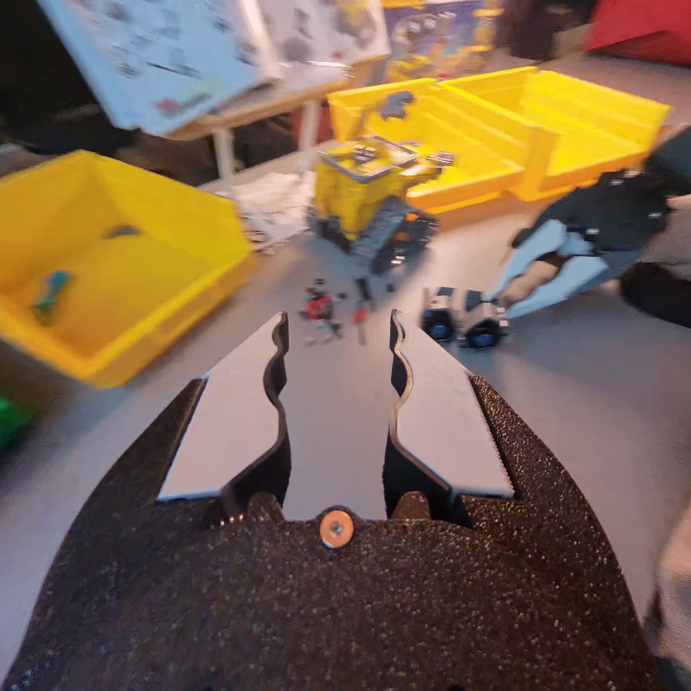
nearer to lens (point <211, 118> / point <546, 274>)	point <211, 118>
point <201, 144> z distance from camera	243.1 cm
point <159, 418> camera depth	7.9 cm
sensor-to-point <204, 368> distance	30.9 cm
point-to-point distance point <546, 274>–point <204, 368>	43.7 cm
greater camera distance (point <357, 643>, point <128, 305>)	point <128, 305>
